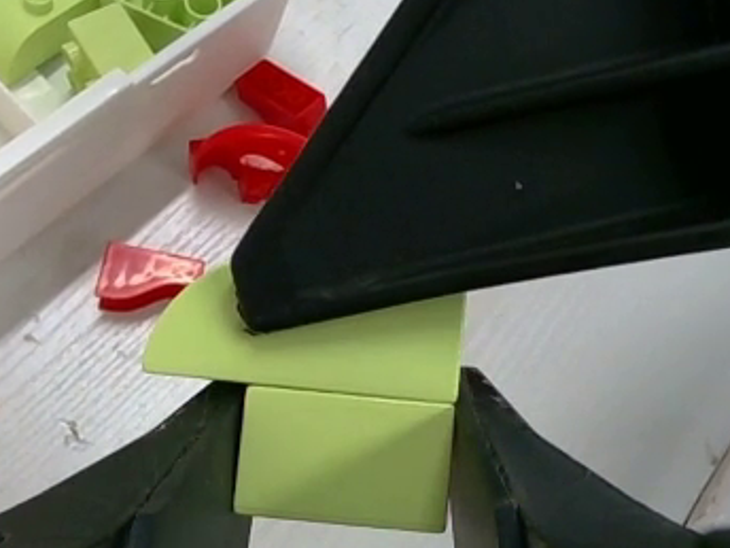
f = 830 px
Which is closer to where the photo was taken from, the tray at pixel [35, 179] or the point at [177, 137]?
tray at pixel [35, 179]
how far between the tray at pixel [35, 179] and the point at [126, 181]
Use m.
0.054
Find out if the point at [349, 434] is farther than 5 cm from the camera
yes
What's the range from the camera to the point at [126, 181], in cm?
29.8
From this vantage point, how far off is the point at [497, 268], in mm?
115
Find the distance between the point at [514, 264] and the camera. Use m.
0.114
